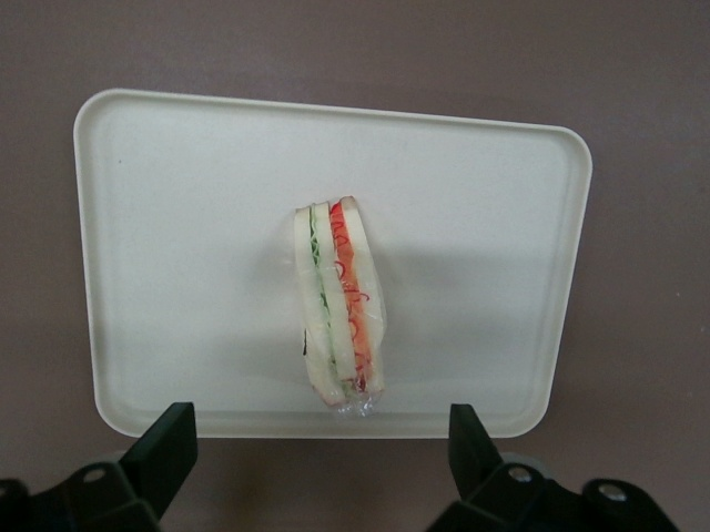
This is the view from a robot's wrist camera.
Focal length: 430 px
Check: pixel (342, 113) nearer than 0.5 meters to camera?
yes
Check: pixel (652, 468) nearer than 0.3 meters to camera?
no
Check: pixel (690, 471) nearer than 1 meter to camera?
yes
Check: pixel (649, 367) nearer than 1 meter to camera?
yes
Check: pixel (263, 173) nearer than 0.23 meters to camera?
no
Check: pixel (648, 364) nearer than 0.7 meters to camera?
yes
